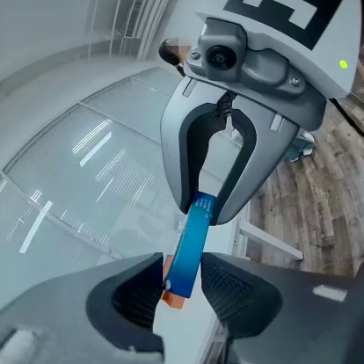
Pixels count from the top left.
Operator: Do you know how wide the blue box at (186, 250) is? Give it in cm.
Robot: 1.9 cm.
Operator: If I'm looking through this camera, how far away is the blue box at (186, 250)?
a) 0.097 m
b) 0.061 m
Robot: a) 0.097 m
